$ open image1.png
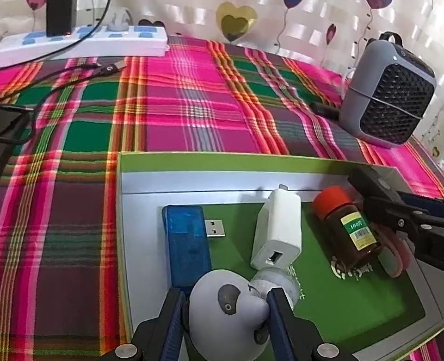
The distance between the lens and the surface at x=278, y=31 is 46.7 cm.
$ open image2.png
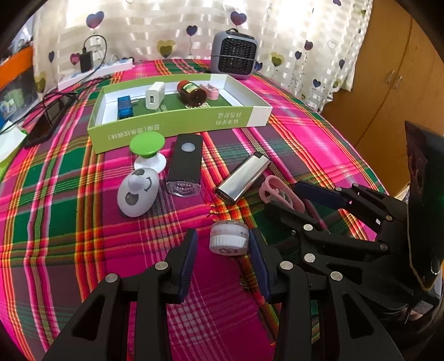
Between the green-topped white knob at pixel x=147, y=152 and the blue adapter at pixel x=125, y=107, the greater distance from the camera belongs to the blue adapter.
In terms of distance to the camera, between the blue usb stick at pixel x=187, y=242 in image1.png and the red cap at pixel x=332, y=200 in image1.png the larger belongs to the red cap.
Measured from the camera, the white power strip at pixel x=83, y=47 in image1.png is 31.3 cm away.
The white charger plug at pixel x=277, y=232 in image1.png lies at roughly 14.3 cm from the camera.
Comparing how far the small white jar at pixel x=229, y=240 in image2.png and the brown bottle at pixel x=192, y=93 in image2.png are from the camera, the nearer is the small white jar.
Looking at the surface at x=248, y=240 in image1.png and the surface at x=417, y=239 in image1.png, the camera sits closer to the surface at x=417, y=239 in image1.png.
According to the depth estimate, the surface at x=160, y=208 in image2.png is 13.6 cm from the camera.
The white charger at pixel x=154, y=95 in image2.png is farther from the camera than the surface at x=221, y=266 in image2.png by 8.7 cm.
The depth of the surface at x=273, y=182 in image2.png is 15.1 cm.
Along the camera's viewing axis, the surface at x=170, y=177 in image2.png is 13.0 cm out.
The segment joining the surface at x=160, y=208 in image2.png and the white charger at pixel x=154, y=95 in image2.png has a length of 16.8 cm.
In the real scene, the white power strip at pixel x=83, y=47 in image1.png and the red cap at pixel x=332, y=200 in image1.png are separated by 34.3 cm, point to point.
